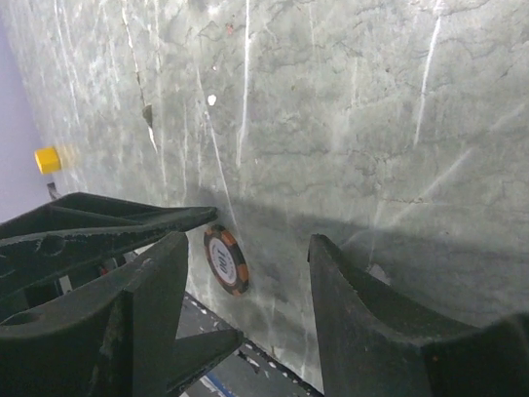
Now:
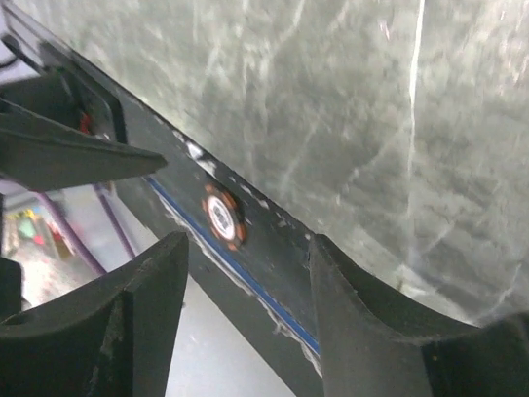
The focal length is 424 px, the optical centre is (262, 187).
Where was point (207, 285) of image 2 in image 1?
[194, 396]
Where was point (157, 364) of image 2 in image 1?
on the gripper
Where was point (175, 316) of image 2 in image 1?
on the gripper
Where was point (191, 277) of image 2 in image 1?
[186, 394]
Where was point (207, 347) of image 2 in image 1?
out of view
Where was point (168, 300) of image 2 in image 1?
on the gripper
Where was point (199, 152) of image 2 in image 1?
hidden
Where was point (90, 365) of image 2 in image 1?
on the gripper
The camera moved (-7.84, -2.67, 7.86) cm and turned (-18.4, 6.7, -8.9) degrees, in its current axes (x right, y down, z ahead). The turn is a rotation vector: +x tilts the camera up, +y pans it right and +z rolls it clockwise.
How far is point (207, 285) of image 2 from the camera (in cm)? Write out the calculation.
Same point in image 1: (194, 396)
Lens distortion: small
Corrected for the turn = (194, 396) rotated by (18.4, -6.7, 8.9) degrees = (131, 234)
Disparity in x = 131 - 207 = -76 px
Pixels from centre = 131 - 262 = -131 px
Depth = (focal length · move right - pixels from centre · move ahead) / disparity = (424 · (-7.84) - (-131) · 7.86) / (-76) = (-3324.16 - (-1029.66)) / (-76) = -2294.5 / (-76) = 30.2 cm
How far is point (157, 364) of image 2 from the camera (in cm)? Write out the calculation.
Same point in image 1: it moves with the camera, so can't triangulate
Estimated depth ≈ 10.9 cm
